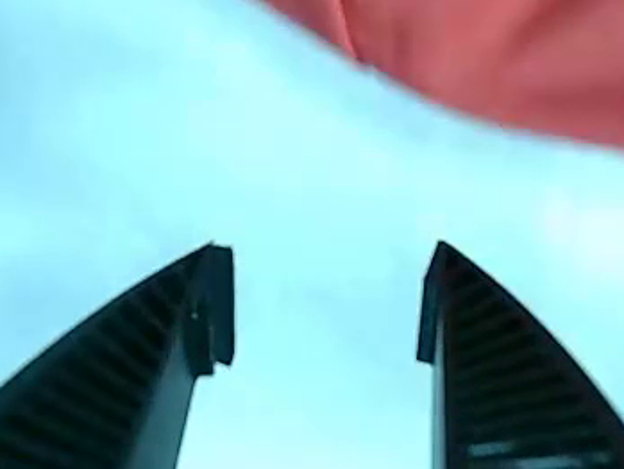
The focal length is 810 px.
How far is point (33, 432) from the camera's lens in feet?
0.30

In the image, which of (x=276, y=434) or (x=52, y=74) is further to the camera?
(x=276, y=434)

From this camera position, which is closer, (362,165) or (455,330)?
(455,330)

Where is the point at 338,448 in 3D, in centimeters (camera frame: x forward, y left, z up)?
(22.1, -0.7, -5.6)

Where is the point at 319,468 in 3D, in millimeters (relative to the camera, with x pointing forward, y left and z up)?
(224, -2, -62)

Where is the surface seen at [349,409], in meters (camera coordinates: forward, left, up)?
(0.215, -0.010, -0.045)

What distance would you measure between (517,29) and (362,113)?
0.04 metres

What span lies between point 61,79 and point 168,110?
25mm

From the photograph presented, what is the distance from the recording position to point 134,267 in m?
0.20

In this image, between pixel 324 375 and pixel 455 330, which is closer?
pixel 455 330

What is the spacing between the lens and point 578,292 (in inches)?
7.82

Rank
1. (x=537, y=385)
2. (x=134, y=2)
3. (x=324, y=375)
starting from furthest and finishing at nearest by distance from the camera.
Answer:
(x=324, y=375), (x=134, y=2), (x=537, y=385)

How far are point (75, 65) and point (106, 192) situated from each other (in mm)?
31

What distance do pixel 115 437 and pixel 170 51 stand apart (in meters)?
0.10

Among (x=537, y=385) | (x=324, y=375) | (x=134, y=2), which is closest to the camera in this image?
(x=537, y=385)

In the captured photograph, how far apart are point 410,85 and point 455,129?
15mm

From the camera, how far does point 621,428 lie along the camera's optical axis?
0.307 feet

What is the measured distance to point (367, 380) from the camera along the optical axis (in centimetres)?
21.1

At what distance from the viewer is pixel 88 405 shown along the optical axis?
0.10 m

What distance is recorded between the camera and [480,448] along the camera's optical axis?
0.298 feet

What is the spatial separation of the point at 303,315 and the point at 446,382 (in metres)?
0.10

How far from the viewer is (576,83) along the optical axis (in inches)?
6.88

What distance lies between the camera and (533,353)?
106 millimetres
